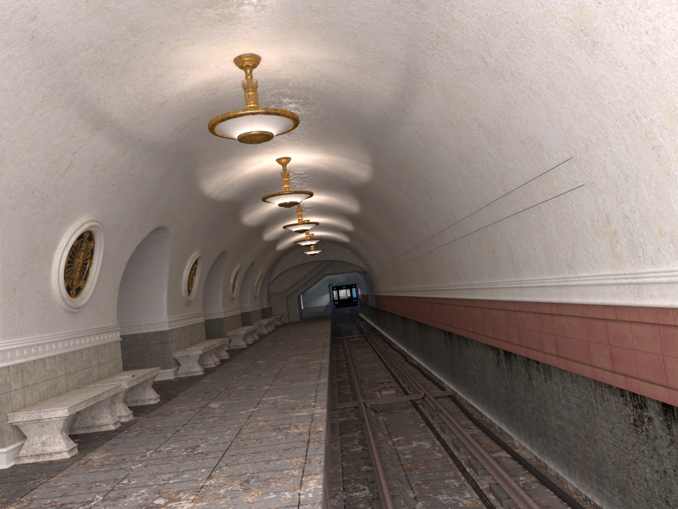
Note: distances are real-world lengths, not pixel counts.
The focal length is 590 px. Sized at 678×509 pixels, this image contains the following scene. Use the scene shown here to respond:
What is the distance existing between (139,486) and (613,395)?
4028 millimetres

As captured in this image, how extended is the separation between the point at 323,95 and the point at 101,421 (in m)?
4.92

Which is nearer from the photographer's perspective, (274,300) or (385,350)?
(385,350)

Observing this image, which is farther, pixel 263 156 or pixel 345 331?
pixel 345 331

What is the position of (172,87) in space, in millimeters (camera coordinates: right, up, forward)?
(-1890, 1890, 6664)

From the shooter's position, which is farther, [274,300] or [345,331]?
[345,331]

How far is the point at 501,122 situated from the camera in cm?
555

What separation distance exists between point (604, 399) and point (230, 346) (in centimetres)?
1385

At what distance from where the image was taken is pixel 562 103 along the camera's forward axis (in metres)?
4.41

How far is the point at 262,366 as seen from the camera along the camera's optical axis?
11965 mm

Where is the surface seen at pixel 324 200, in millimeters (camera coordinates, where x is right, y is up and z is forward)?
(-401, 1520, 16534)

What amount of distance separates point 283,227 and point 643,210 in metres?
12.5

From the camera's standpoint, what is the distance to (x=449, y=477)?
739cm

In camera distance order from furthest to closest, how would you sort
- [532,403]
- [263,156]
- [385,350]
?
[385,350] → [263,156] → [532,403]

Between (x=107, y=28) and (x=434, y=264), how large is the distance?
847 cm

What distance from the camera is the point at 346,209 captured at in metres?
17.2

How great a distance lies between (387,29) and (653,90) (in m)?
2.64

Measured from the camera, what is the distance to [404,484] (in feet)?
24.1

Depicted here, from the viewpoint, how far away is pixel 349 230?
877 inches

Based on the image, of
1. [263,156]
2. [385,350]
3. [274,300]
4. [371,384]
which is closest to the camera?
[263,156]

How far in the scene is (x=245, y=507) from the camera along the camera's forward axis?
3.84m

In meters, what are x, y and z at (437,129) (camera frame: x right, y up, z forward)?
(1.18, 1.49, 7.02)

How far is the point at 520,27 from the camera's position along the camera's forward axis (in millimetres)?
4170
